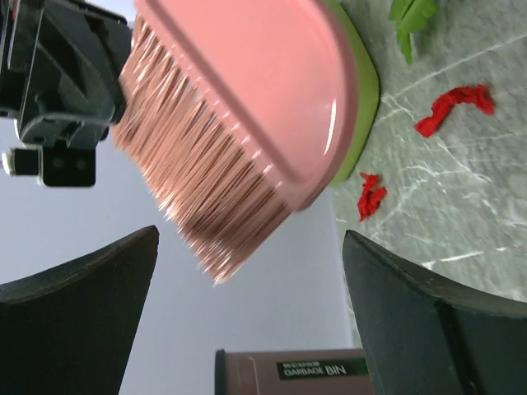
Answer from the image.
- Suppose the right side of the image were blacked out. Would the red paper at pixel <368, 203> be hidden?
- Yes.
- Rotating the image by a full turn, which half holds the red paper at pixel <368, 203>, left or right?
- Right.
